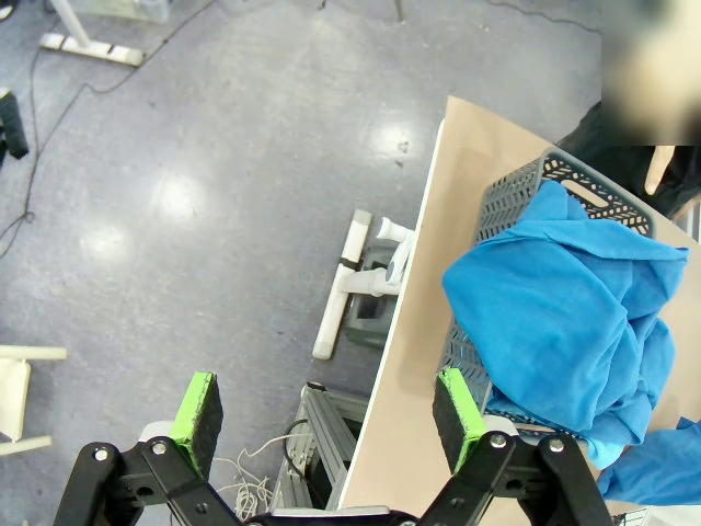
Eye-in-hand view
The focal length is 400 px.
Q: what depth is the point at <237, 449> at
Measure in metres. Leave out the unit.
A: 1.22
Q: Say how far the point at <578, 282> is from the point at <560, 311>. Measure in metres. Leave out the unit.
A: 0.03
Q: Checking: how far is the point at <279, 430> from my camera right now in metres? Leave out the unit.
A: 1.26
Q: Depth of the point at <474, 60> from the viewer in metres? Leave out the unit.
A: 1.48
